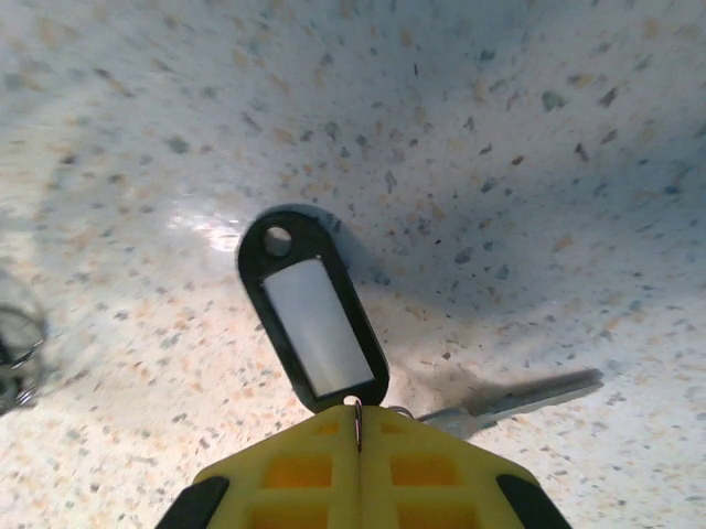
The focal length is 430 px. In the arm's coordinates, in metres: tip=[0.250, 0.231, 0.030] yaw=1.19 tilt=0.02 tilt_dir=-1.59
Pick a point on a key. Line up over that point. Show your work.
Key: at (557, 390)
Where the gripper would land: (361, 390)
Error right in the image ~ 0.051 m
Error up in the image ~ -0.006 m
Image right, in the arm's axes = (cos(yaw), sin(yaw)) = (cos(1.19), sin(1.19)) = (0.372, 0.928)
Image up, in the arm's axes = (-sin(yaw), cos(yaw)) = (-0.928, 0.372)
Move = error right * image right + error up * image up = 0.051 * (0.372, 0.928) + (-0.006) * (-0.928, 0.372) = (0.025, 0.045) m
Goal = tip + move = (0.250, 0.231) + (0.025, 0.045) = (0.275, 0.276) m
Distance to move = sqrt(0.025**2 + 0.045**2) = 0.051 m
Lined up already (within 0.02 m)? 0.051 >= 0.02, so no
